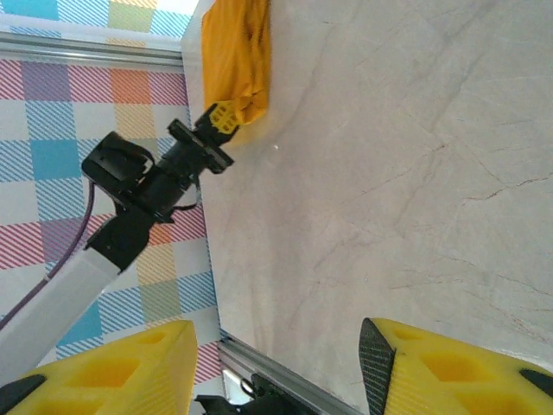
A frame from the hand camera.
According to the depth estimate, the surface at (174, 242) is 83.2 centimetres from the camera.
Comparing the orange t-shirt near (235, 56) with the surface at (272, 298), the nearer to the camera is the orange t-shirt near (235, 56).
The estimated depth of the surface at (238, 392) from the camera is 75.2 centimetres.
